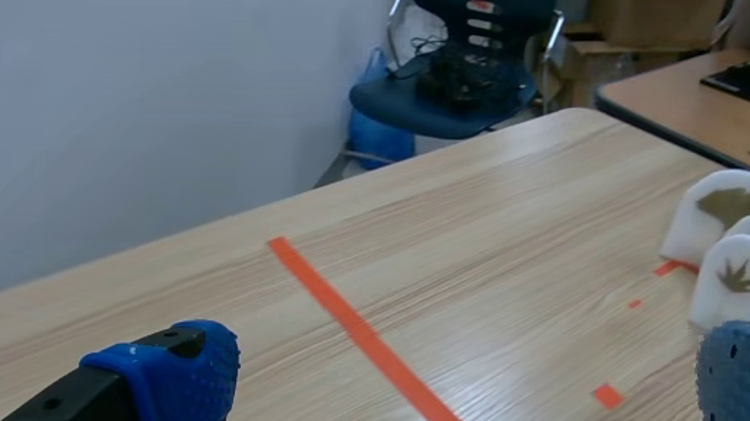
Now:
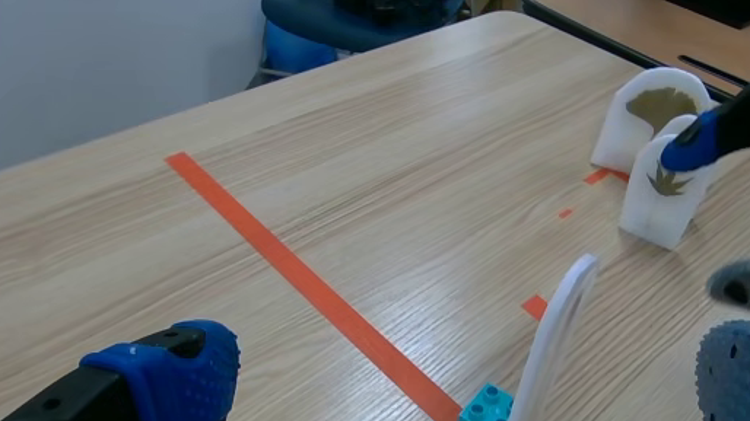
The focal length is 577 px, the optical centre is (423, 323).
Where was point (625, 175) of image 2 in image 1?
[694, 268]
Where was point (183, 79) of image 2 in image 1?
[275, 160]
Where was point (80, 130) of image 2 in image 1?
[184, 206]
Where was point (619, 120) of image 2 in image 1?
[689, 216]
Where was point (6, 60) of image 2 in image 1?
[132, 148]
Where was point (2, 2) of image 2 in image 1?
[135, 101]
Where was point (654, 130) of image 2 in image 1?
[724, 227]
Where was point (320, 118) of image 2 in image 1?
[404, 208]
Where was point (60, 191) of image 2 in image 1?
[175, 269]
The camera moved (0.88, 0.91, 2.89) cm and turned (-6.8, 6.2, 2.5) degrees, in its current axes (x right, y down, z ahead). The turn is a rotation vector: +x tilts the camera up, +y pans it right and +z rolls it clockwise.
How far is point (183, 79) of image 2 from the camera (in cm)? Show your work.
In image 1: (275, 160)
Lens distortion: small
With the camera's turn undone = (275, 160) rotated by (6.8, -6.2, -2.5) degrees = (189, 84)
Disparity in x = 189 − 183 = 6 px, too small to triangulate
Estimated depth ≈ 145.1 cm
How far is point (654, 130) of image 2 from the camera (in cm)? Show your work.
In image 1: (724, 227)
Lens distortion: small
With the camera's turn undone = (724, 227) rotated by (6.8, -6.2, -2.5) degrees = (650, 150)
Disparity in y = 150 − 130 = 20 px
Pixels from centre = 150 − 323 = -173 px
Depth = (focal length × move down − pixels from centre × move ahead) ÷ disparity = (577 × 0.91 − (-173) × 2.89) ÷ 20 = (525.07 − (-499.97)) ÷ 20 = 1025.04 ÷ 20 = 51.3 cm
